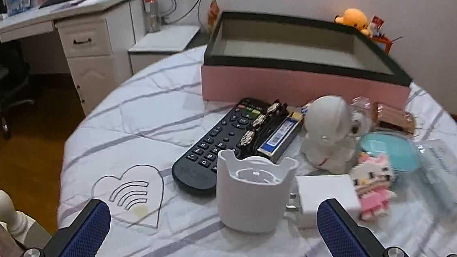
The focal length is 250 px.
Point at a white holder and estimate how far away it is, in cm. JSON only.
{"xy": [254, 186], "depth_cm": 15.2}
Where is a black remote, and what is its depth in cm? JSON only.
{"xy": [196, 170], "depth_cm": 20.5}
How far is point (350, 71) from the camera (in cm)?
26.1
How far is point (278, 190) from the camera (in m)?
0.152
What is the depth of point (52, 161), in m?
1.177
